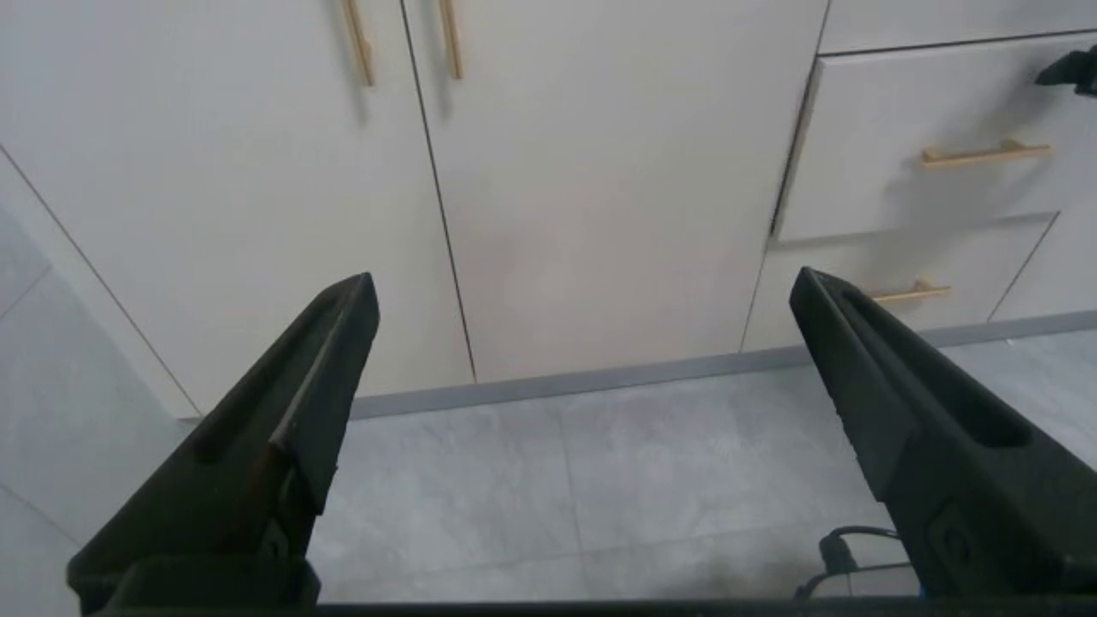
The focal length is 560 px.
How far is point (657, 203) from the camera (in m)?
0.670
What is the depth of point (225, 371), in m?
0.770
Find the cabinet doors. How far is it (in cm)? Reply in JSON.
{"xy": [600, 189], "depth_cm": 64.5}
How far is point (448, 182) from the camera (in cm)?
61.0
